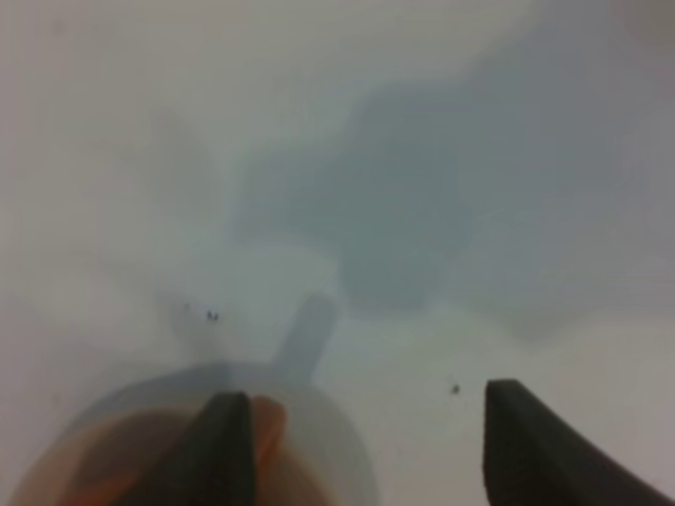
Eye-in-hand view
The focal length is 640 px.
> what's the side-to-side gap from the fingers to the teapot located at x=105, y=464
7.1 cm left.
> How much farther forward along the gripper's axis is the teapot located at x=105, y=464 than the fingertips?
5.9 cm.
